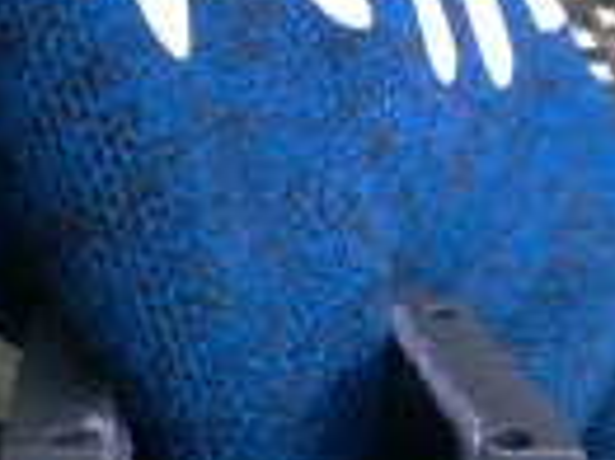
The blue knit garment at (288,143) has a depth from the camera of 9 cm.
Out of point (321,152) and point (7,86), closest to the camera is point (7,86).
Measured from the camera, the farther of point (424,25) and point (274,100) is point (424,25).
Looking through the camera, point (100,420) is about 8 cm away.
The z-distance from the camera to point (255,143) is 9 cm.
